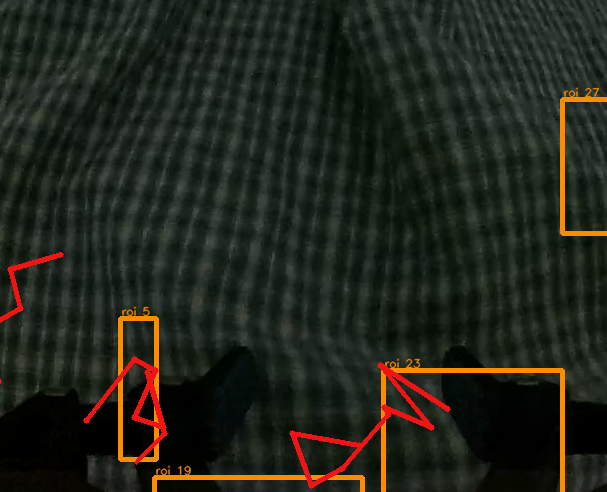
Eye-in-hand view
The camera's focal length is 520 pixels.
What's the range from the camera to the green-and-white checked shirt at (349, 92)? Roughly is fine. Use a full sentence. The depth of the green-and-white checked shirt at (349, 92) is 239 millimeters.
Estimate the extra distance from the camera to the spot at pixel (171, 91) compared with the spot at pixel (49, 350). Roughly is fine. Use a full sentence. The offset in depth of the spot at pixel (171, 91) relative to the spot at pixel (49, 350) is 36 millimeters.
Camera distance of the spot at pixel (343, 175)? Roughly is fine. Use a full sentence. The spot at pixel (343, 175) has a depth from the camera of 232 millimeters.
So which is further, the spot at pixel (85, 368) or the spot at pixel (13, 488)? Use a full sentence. Between the spot at pixel (85, 368) and the spot at pixel (13, 488), the more distant from the lens is the spot at pixel (85, 368).
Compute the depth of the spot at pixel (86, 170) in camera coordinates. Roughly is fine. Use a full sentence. Along the camera's viewing axis, the spot at pixel (86, 170) is 225 millimeters out.
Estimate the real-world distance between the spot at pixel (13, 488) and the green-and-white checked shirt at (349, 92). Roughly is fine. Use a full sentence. A string stretched from the spot at pixel (13, 488) to the green-and-white checked shirt at (349, 92) would measure 216 millimeters.
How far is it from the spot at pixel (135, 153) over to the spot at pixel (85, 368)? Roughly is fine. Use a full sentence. The distance of the spot at pixel (135, 153) from the spot at pixel (85, 368) is about 96 millimeters.
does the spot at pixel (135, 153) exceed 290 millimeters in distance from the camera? No.
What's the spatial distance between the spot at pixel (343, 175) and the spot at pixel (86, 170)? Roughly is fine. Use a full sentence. The vector from the spot at pixel (343, 175) to the spot at pixel (86, 170) has a length of 118 millimeters.
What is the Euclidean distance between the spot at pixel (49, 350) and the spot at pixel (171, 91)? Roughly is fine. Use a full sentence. As the crow flies, the spot at pixel (49, 350) to the spot at pixel (171, 91) is 131 millimeters.
